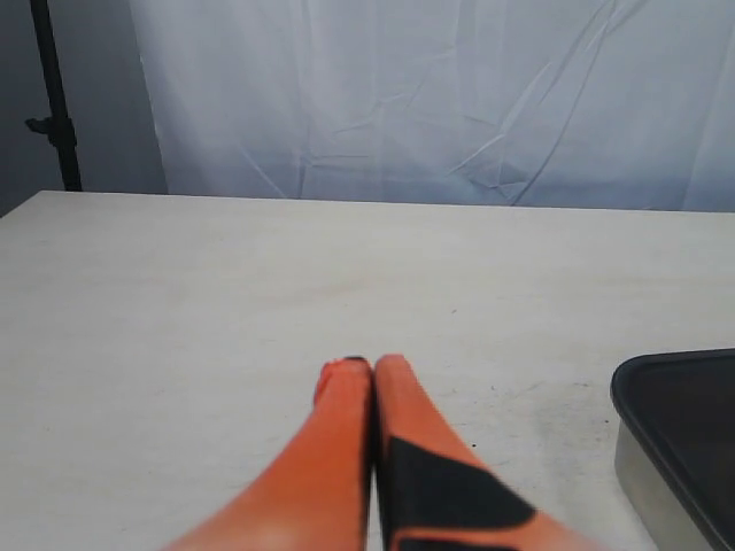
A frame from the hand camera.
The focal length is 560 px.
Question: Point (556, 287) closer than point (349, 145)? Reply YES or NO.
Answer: YES

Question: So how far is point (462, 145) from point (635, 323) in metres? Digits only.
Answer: 0.328

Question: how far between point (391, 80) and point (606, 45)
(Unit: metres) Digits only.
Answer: 0.251

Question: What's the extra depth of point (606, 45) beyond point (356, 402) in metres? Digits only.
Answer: 0.564

